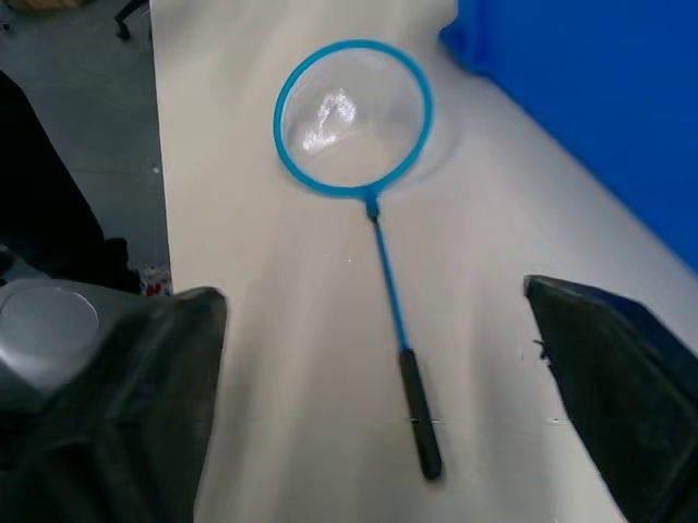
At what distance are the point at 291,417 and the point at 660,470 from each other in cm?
12.0

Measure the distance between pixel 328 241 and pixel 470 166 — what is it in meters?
0.07

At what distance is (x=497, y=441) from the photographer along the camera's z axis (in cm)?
13.7

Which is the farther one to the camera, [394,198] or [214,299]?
[394,198]

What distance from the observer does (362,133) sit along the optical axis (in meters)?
0.22

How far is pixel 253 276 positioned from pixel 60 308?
174 mm

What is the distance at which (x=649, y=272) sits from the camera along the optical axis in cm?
15.6

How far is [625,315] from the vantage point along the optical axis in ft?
0.23

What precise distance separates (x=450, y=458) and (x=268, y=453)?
0.06 meters

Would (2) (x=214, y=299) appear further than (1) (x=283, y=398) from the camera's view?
No

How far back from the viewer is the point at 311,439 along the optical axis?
0.15 m

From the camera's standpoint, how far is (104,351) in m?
0.06

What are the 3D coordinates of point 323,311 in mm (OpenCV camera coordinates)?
(-11, 22, 177)

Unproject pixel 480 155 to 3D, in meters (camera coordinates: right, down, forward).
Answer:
(0.061, -0.048, 0.201)

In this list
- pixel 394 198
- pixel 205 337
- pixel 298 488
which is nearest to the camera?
pixel 205 337

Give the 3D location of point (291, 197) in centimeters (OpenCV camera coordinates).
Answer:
(-2.9, -3.0, 21.3)

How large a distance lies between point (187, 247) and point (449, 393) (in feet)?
0.48

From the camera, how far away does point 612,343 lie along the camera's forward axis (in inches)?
2.72

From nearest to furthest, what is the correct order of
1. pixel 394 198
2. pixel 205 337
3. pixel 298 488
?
pixel 205 337 → pixel 298 488 → pixel 394 198

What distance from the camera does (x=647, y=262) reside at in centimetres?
15.8

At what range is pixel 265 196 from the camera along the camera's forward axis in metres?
0.22

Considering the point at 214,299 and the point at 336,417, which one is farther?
the point at 336,417

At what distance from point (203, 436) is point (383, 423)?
0.08 m
